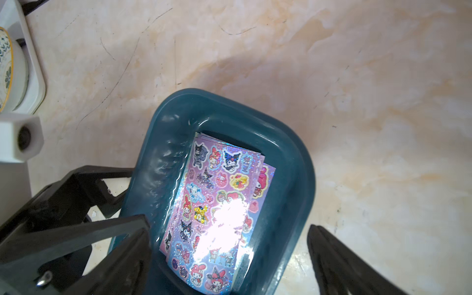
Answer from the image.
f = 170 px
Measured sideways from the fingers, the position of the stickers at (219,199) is 1.5cm left.
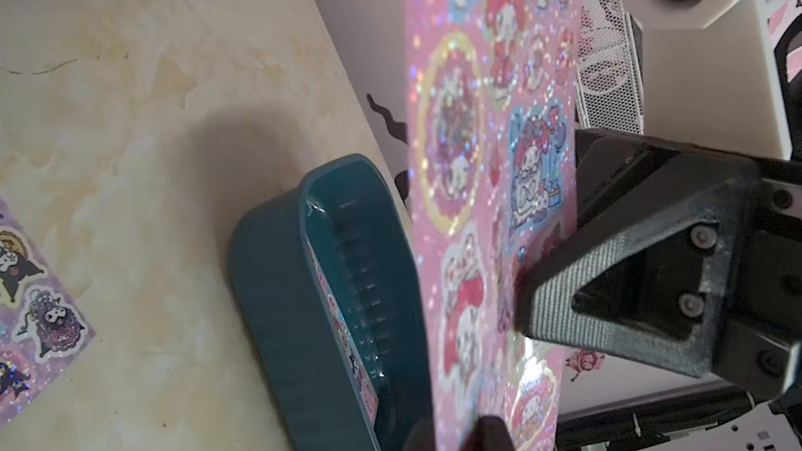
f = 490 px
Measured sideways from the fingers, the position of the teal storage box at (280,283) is 10.3cm left.
